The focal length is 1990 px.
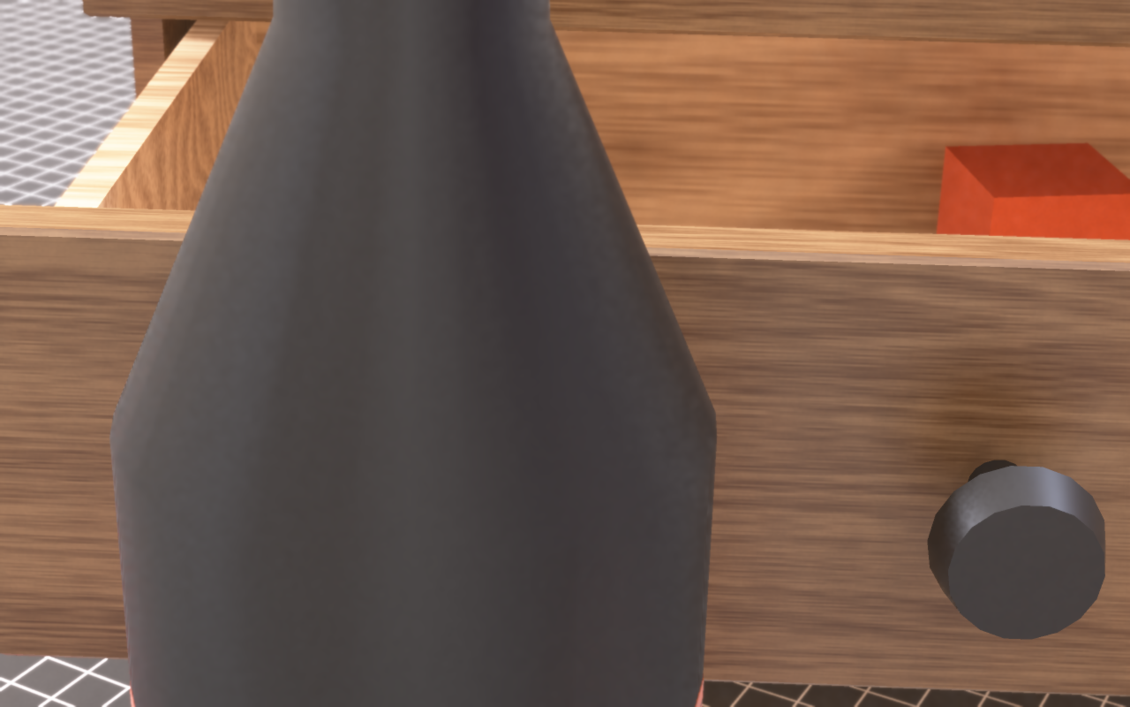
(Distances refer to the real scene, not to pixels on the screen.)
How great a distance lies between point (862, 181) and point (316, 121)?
33.5 cm

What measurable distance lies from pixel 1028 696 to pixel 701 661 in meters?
0.290

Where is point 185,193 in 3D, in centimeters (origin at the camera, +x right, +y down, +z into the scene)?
(-8.5, -3.6, 44.5)

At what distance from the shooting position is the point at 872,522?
33.4 cm

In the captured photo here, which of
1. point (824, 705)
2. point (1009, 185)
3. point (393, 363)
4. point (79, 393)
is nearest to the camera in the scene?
point (393, 363)

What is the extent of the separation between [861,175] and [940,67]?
36 millimetres

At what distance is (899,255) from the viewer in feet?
1.034

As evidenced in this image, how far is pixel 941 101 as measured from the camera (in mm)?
525

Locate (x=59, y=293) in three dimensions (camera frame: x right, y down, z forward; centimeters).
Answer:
(-8.2, -1.0, 32.2)

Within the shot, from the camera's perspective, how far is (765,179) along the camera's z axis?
53.6 cm

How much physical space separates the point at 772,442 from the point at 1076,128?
23.5 centimetres

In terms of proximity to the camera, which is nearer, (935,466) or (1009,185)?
(935,466)

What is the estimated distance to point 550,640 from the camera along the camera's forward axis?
0.226 meters

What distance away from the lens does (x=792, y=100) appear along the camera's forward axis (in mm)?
527

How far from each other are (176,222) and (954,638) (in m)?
0.149

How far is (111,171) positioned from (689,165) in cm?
19.3

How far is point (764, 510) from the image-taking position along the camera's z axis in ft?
1.096

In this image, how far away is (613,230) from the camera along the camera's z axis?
23.2cm

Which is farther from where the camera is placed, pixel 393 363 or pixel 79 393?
pixel 79 393

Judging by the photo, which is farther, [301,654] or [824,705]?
[824,705]

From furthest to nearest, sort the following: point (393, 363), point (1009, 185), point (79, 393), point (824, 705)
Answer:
1. point (824, 705)
2. point (1009, 185)
3. point (79, 393)
4. point (393, 363)

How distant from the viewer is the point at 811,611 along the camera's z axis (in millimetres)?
342

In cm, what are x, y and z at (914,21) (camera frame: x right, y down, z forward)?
(6.8, -6.4, 38.7)
